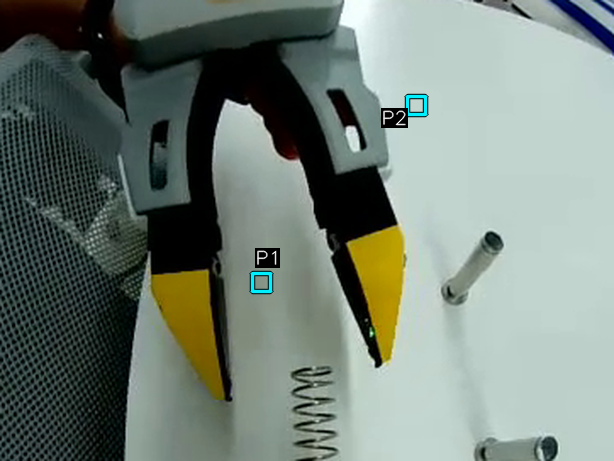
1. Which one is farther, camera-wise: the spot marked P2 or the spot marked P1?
The spot marked P2 is more distant.
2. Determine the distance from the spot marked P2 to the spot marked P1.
About 22.0 cm.
